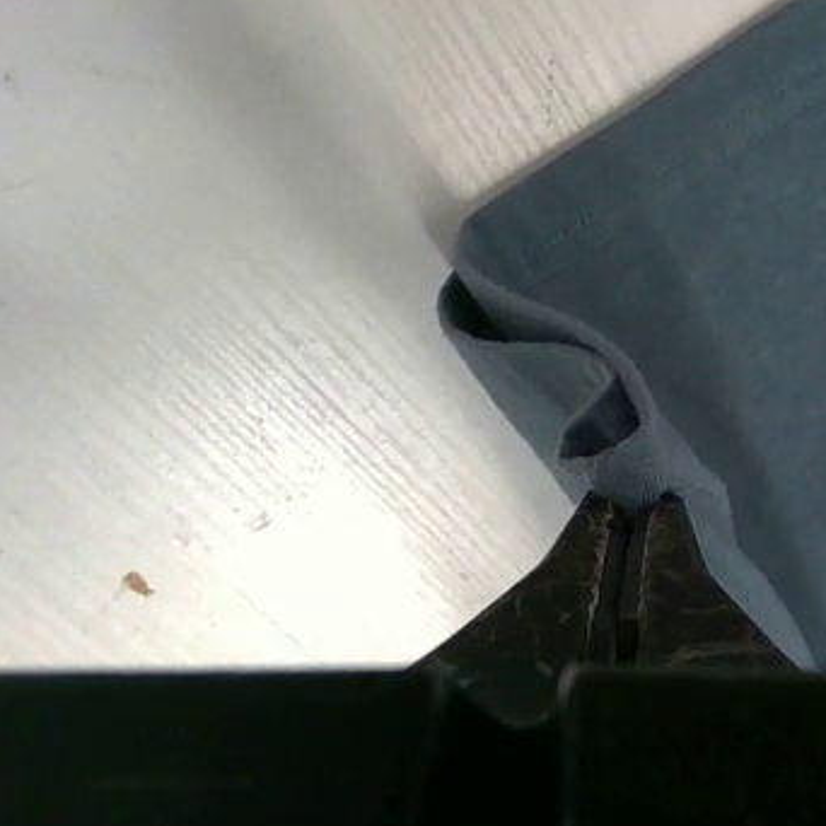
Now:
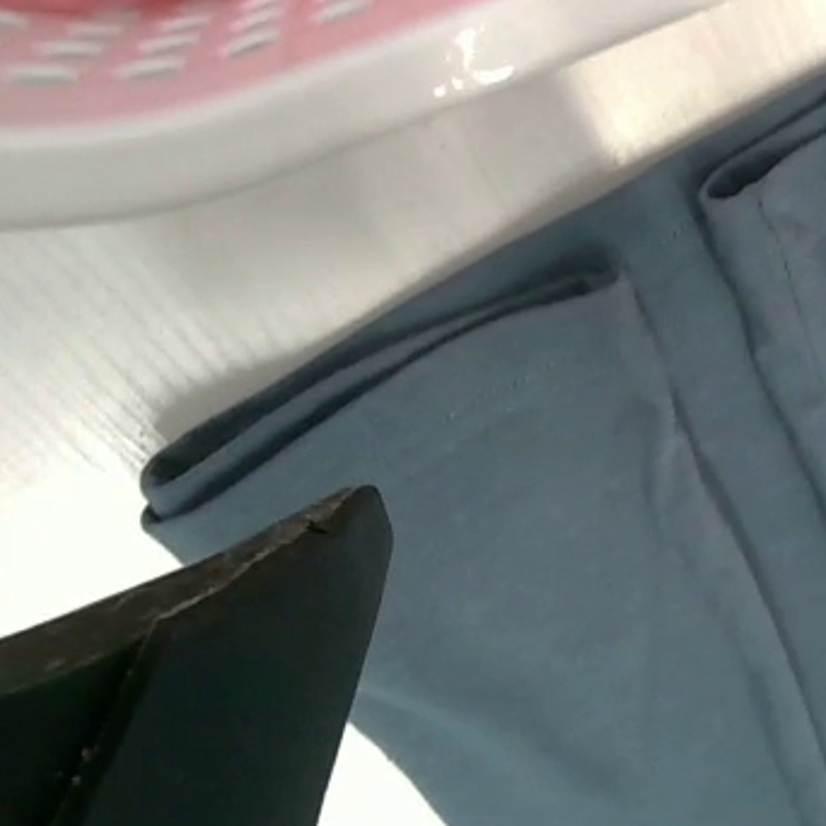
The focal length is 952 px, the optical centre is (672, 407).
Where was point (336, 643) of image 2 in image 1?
on the gripper
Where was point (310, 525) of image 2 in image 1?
on the gripper
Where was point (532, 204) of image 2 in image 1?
out of view
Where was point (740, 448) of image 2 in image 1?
out of view
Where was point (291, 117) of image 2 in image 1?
out of view
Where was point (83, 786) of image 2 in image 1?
on the gripper
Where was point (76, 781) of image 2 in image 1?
on the gripper
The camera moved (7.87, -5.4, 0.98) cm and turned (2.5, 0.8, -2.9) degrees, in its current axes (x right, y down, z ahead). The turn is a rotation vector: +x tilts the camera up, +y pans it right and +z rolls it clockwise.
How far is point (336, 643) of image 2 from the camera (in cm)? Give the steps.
Same point in image 1: it moves with the camera, so can't triangulate
Estimated depth ≈ 13.1 cm
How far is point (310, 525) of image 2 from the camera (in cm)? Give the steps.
Same point in image 1: it moves with the camera, so can't triangulate
Estimated depth ≈ 12.6 cm
